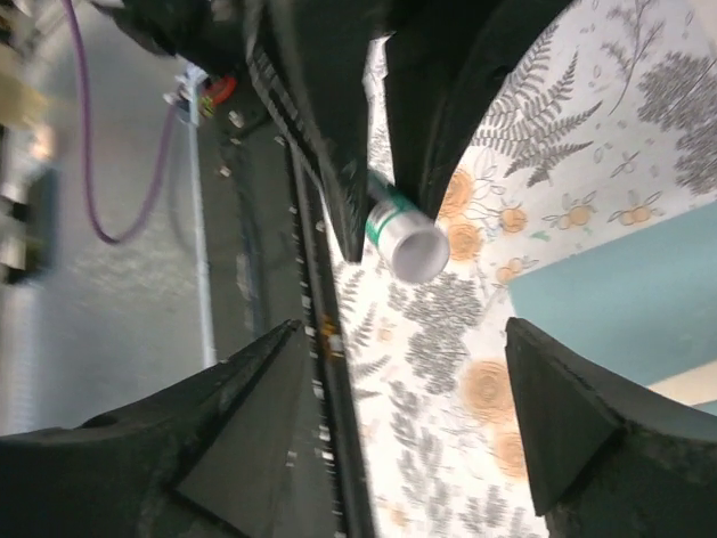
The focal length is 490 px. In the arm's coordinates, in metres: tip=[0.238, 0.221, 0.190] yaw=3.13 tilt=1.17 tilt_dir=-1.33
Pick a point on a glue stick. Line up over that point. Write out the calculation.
Glue stick: pixel (407, 238)
Spot straight below the gripper: (562, 357)
Error right in the image ≈ 0.007 m (as if seen from straight overhead; perspective puts the point's pixel left of the landing spot)
Error up in the image ≈ 0.026 m
Image right, in the arm's axes = (cos(yaw), sin(yaw)) = (cos(3.13), sin(3.13)) = (-1.000, 0.012)
Image up, in the arm's axes = (-sin(yaw), cos(yaw)) = (-0.012, -1.000)
Move = error right × image right + error up × image up = 0.007 × (-1.000, 0.012) + 0.026 × (-0.012, -1.000) = (-0.007, -0.026) m
Target = tip + move = (0.238, 0.221) + (-0.007, -0.026) = (0.231, 0.195) m
Distance to move = √((-0.007)² + (-0.026)²) = 0.027 m
Lined up to begin with (within 0.02 m)? 0.027 ≥ 0.02, so no
